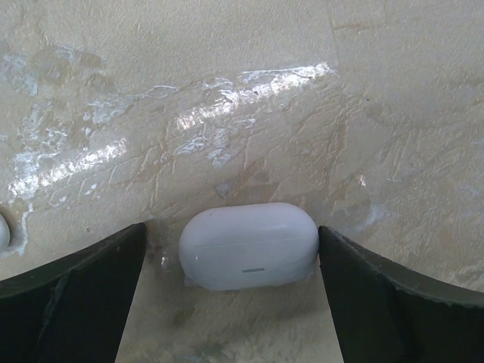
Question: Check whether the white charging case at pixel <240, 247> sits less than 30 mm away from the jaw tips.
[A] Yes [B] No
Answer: A

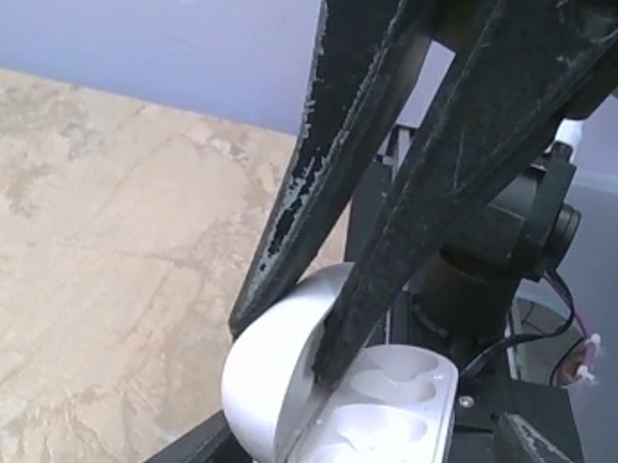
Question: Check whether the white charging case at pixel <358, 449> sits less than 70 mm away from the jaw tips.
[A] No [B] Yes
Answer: B

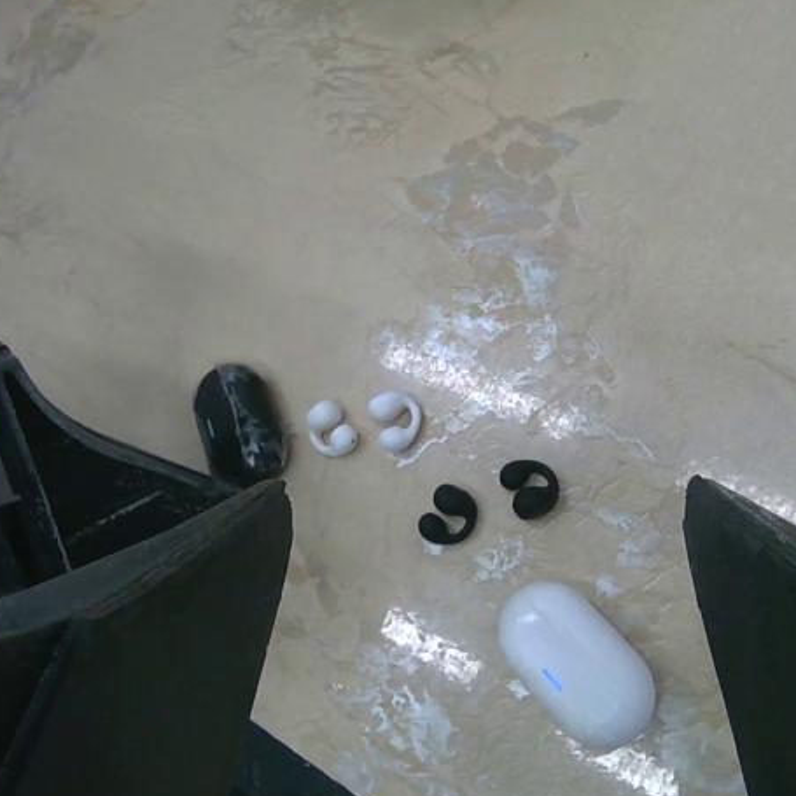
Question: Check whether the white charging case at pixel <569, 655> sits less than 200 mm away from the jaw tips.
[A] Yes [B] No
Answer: A

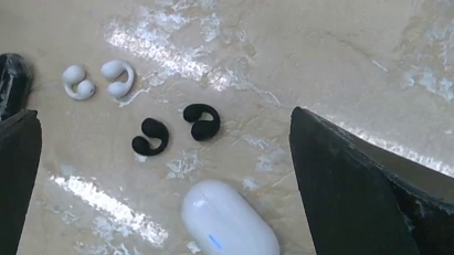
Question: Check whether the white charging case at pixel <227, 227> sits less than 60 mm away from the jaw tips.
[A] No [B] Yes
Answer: A

